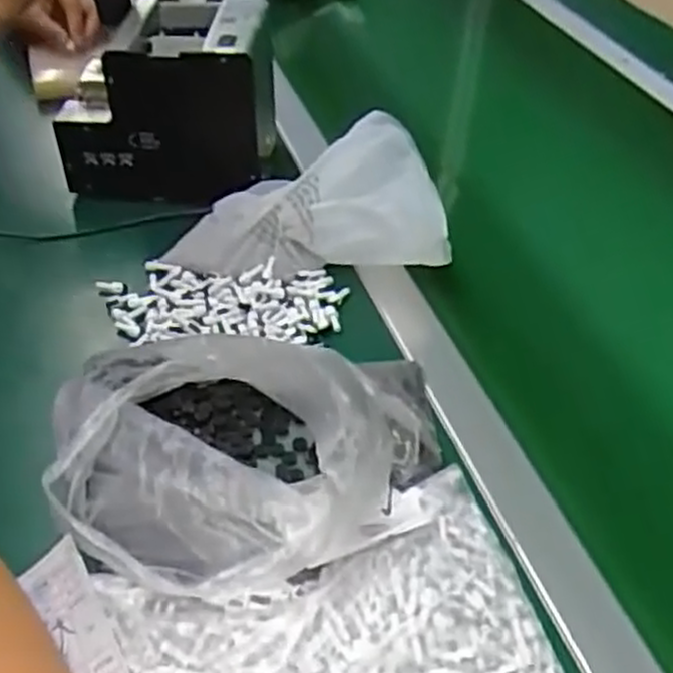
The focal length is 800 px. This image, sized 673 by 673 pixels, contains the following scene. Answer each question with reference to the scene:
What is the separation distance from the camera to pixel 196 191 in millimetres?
732

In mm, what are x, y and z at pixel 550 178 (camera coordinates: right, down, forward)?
(284, -211, 1074)

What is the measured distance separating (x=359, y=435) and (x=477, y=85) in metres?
0.83

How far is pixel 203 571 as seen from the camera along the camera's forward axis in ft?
1.40

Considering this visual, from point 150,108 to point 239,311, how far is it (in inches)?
8.28

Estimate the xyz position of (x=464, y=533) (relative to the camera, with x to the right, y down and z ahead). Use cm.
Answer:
(7.3, 11.2, 46.3)

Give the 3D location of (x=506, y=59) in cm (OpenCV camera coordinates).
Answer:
(22.7, -37.0, 107.4)

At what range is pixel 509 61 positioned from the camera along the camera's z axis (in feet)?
3.52

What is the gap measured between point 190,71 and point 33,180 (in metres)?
0.30

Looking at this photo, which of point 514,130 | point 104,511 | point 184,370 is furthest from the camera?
point 514,130

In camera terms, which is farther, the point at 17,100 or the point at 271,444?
the point at 17,100

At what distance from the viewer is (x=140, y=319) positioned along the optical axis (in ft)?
2.03

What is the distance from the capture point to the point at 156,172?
2.379 feet

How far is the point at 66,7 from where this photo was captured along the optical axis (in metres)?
0.93

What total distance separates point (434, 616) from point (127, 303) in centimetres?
34.7

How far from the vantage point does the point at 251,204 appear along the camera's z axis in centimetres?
66.9

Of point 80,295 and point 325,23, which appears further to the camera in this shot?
point 325,23

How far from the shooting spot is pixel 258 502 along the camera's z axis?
0.46 metres

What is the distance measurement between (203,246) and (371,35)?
0.64 m

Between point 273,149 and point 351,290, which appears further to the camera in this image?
point 273,149

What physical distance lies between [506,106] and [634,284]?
0.29m

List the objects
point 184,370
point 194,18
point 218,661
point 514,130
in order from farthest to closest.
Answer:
point 514,130, point 194,18, point 184,370, point 218,661

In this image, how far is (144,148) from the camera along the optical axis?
71.1 centimetres
